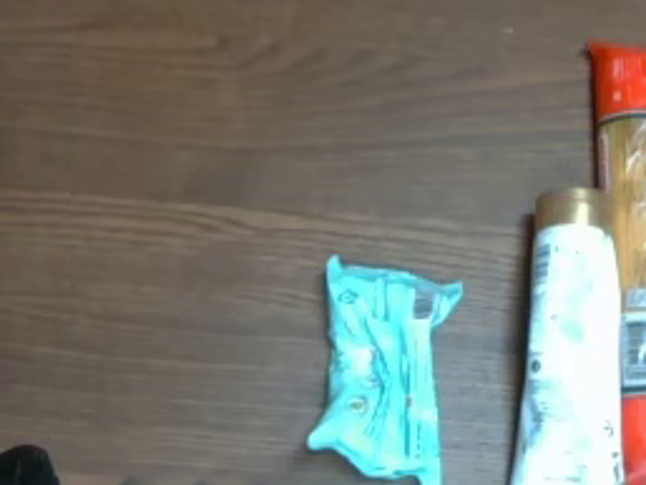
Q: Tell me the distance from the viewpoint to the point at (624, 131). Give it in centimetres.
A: 51.1
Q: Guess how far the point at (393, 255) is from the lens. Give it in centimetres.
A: 51.7
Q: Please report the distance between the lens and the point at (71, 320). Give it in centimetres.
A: 51.0
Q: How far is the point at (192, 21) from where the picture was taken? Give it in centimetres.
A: 57.1
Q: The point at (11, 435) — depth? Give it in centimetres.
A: 49.1
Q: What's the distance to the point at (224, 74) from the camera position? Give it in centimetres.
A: 55.9
